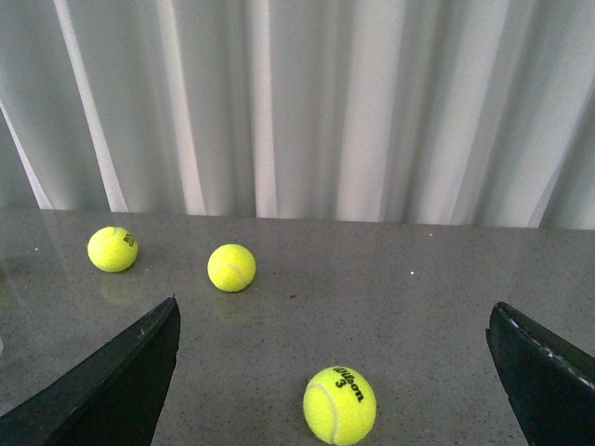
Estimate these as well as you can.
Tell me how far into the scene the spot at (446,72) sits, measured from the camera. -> 59.9 centimeters from the camera.
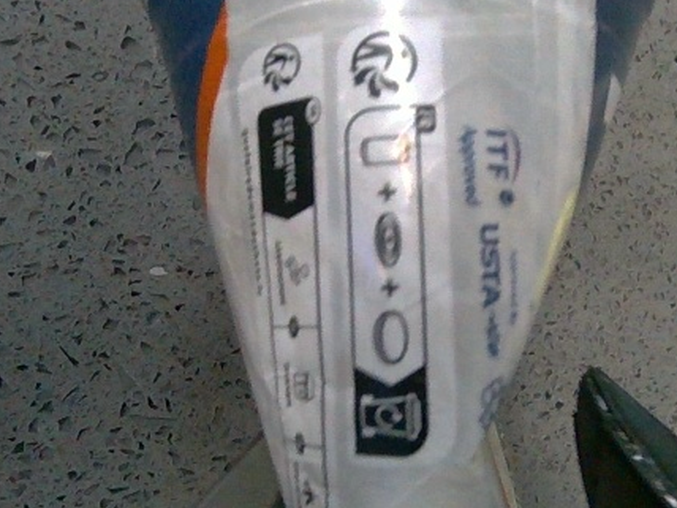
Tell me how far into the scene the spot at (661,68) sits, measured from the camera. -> 19.2 centimeters from the camera.
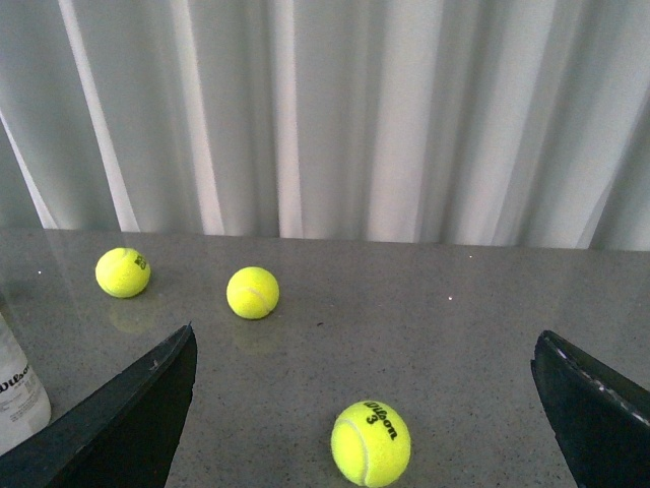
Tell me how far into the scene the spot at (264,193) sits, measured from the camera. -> 72.2 centimeters from the camera.
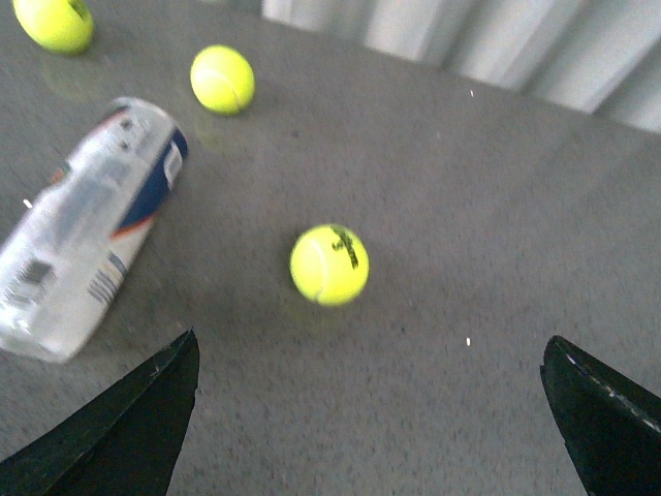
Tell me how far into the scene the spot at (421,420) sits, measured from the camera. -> 34.6 centimeters from the camera.
